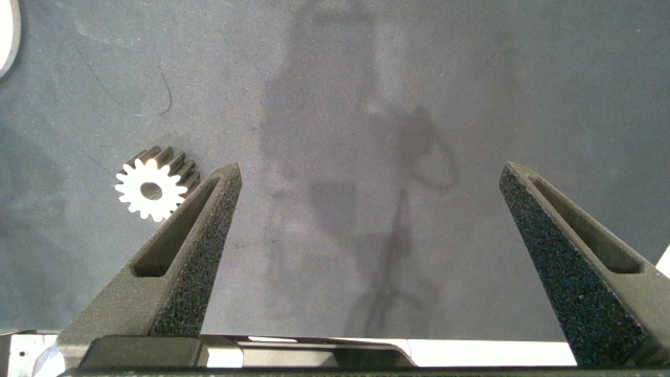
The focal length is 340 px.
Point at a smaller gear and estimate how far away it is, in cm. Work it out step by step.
Pixel: (159, 177)
Edge pixels: (129, 210), (181, 152)
Apparent span = √((181 - 129)² + (210 - 152)²) = 78 px
Real span ≈ 5.6 cm
Depth = focal length × real span / apparent span = 340 × 5.6 / 78 = 24.4 cm
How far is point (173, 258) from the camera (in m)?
0.086
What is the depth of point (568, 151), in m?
0.276
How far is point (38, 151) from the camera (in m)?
0.257
